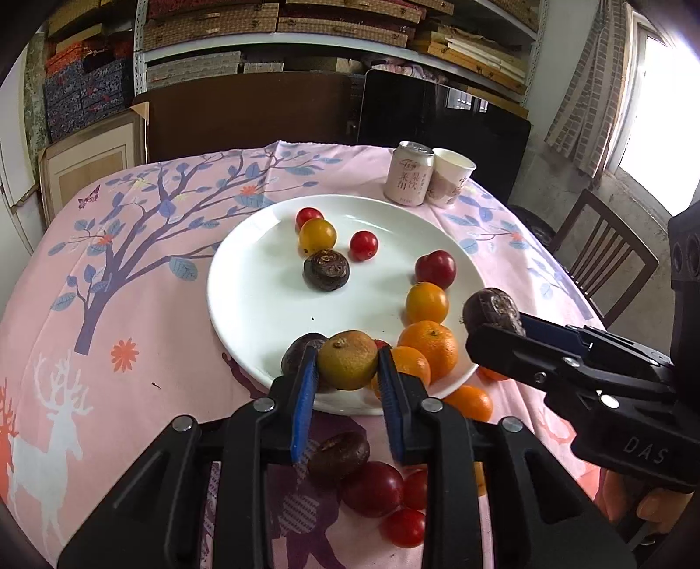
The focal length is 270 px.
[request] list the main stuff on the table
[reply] plate, mixed small fruit, drink can, cup, tablecloth
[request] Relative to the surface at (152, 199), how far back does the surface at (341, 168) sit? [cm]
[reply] 12.1
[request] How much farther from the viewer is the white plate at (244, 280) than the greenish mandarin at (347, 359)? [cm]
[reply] 12.4
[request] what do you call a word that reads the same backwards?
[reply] a palindrome
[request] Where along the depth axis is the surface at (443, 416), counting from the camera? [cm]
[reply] 6.9
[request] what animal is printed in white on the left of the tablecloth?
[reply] a deer with antlers
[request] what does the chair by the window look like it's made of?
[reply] It looks like it's made of dark wood.
